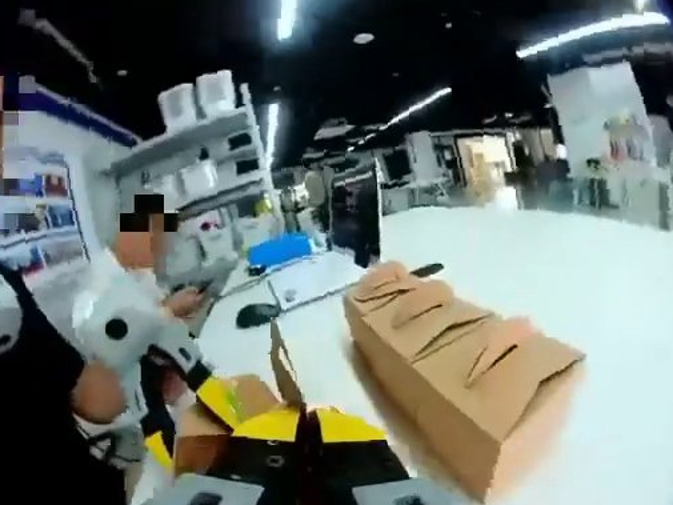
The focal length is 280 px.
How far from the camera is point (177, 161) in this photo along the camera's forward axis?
3186 mm

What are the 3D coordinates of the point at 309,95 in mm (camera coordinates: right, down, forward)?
(-358, -2479, 3906)

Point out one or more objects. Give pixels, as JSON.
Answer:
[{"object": "white table", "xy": [649, 355]}, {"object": "open box", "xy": [217, 441]}]

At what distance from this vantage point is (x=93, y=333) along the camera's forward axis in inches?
6.62

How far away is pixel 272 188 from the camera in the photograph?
80.59 inches

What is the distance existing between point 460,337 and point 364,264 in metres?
0.490

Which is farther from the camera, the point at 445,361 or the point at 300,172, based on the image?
the point at 300,172

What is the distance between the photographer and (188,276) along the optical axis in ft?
6.717

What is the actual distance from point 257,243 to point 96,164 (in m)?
1.785

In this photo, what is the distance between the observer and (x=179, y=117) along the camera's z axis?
189.8cm

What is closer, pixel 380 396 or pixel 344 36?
pixel 380 396

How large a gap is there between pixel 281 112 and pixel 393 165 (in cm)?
245.2

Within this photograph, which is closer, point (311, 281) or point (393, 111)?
point (311, 281)

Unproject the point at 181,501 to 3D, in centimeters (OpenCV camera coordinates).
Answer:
(-3.4, 5.6, 3.7)

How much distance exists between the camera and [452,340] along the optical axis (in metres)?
0.192

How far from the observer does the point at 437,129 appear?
4660 millimetres

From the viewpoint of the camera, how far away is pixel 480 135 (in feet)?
14.123

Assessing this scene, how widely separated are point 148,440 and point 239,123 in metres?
2.490
